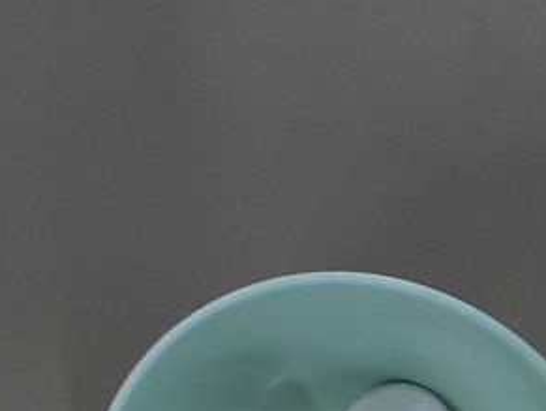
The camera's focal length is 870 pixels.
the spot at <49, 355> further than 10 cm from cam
Yes
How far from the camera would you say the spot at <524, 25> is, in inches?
Roughly 10.9 in
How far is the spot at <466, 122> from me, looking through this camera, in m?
Roughly 0.276 m
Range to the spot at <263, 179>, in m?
Roughly 0.285 m
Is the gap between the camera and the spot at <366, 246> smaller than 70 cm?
Yes
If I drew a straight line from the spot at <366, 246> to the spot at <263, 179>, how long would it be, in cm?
Roughly 4.0 cm
